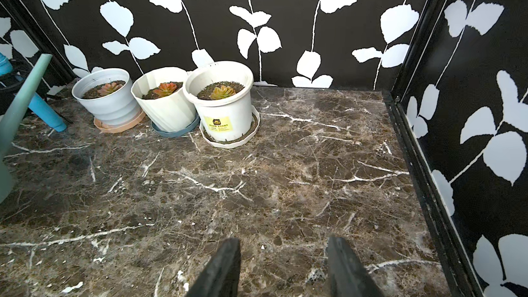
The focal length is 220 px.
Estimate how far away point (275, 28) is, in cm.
65.1
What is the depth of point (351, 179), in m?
0.50
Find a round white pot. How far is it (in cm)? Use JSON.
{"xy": [113, 109], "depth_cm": 56.1}
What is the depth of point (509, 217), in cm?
35.6
